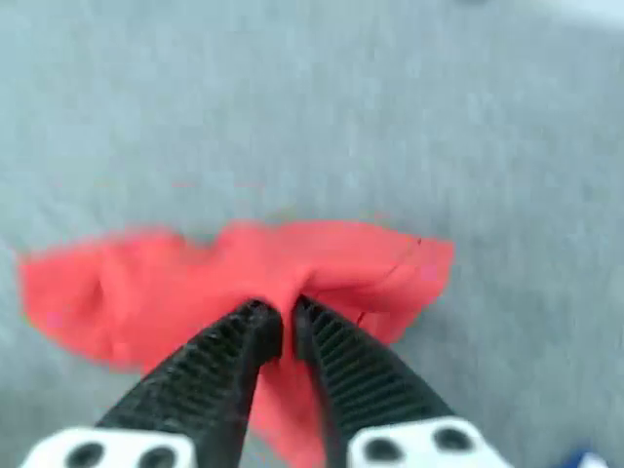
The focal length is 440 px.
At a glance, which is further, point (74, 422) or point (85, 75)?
point (85, 75)

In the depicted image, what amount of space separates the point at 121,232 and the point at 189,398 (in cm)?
27.4

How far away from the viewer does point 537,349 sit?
0.340 meters

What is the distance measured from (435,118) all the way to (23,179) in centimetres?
32.6

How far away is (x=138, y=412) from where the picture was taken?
81mm

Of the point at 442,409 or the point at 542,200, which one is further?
the point at 542,200

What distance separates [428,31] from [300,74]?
119 mm

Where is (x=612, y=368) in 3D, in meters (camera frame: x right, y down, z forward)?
(0.236, 0.108, 0.341)

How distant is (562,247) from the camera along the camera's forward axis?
35.4 centimetres

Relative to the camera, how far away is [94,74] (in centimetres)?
35.5

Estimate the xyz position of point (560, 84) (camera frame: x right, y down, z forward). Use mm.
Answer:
(218, -123, 382)

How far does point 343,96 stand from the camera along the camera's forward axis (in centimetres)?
36.7

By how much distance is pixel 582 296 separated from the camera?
0.349m

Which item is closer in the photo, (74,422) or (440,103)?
(74,422)

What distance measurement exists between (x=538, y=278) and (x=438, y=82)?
0.179 m

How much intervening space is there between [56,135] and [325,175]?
21.0cm

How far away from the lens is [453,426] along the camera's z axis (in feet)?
0.251

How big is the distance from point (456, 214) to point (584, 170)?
117mm

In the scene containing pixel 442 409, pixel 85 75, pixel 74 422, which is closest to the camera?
pixel 442 409

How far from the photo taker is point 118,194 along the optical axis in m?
0.338

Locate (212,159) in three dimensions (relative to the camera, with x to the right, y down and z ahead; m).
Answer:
(-0.074, -0.054, 0.349)

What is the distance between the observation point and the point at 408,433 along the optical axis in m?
0.075

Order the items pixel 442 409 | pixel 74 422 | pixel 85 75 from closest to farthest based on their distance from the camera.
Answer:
pixel 442 409
pixel 74 422
pixel 85 75
